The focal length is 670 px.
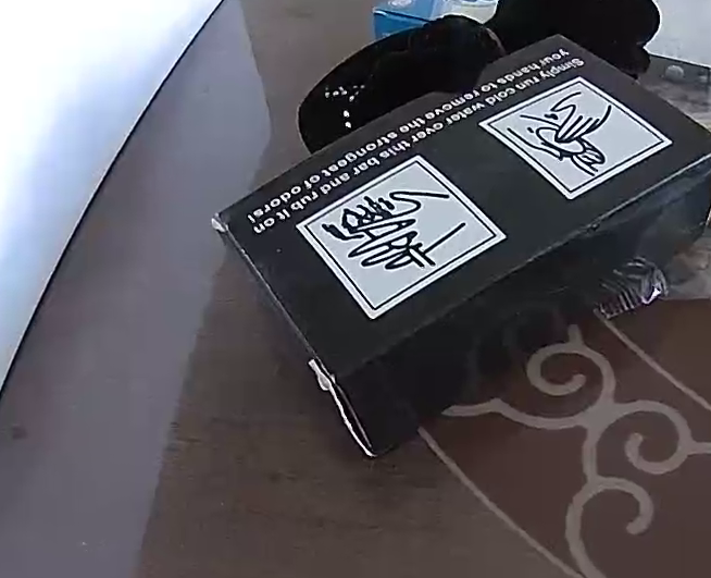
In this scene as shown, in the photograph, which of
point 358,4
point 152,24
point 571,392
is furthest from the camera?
point 358,4

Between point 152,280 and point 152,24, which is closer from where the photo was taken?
point 152,280

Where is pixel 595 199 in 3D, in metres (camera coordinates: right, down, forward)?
(0.047, -0.019, 0.129)

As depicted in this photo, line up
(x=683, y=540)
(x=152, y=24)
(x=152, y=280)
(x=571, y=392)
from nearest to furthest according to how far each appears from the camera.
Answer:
(x=683, y=540), (x=571, y=392), (x=152, y=280), (x=152, y=24)

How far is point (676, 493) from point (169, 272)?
146mm

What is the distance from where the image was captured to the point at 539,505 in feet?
0.42

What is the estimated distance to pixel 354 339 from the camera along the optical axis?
4.74 inches

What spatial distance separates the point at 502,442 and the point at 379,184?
6.1 centimetres

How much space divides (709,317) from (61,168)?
0.637 ft

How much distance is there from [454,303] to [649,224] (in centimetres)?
5.2

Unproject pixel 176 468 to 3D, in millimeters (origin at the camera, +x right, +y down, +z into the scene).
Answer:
(-42, 40, 149)

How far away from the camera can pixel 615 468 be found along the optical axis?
132 mm

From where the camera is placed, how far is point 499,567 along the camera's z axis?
0.402 feet

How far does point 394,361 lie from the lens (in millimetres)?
122

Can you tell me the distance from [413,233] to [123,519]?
91 mm

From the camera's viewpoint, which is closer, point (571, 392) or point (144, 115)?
point (571, 392)

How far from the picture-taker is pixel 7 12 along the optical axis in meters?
0.17

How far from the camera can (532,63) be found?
160 millimetres

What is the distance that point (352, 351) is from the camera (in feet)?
0.39

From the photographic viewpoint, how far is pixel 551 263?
0.421 ft

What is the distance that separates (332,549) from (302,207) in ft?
0.24

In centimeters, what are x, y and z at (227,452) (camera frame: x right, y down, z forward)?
(-3.0, 3.6, 14.9)

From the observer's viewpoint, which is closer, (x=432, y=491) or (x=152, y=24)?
(x=432, y=491)
